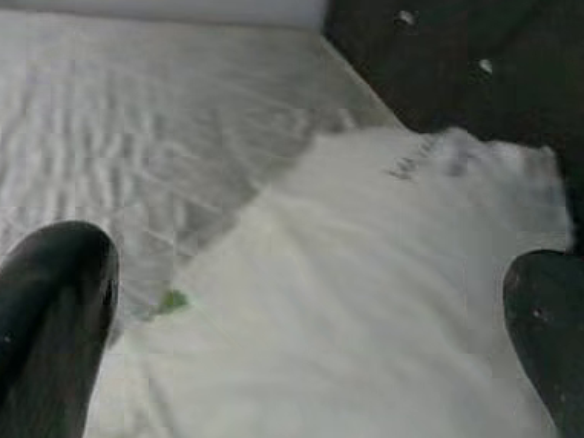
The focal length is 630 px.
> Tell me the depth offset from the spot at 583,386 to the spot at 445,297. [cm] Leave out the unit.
36
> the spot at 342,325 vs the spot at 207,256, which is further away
spot at 207,256
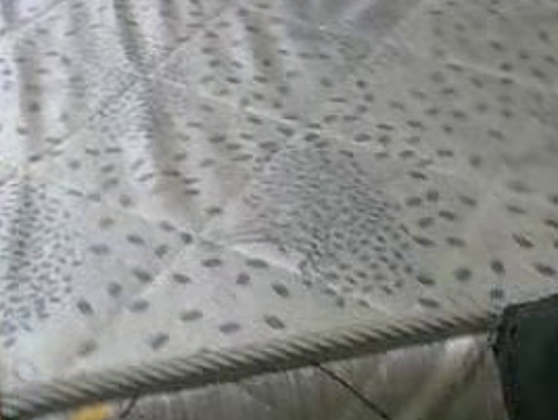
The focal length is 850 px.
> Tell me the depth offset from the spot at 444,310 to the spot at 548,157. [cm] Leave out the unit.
9
